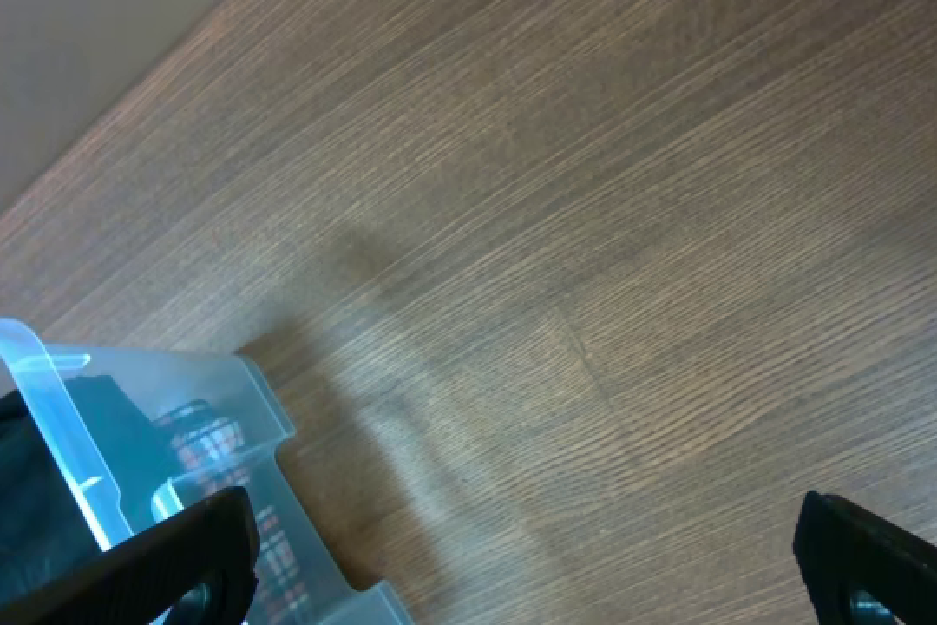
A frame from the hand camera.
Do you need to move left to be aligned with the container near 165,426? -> Yes.
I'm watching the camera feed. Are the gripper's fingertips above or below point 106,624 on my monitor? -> Above.
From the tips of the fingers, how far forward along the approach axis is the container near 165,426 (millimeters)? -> About 166 mm.
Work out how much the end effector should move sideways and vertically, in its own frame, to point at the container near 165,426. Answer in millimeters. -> 196 mm left, 104 mm down.
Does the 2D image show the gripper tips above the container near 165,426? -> No.
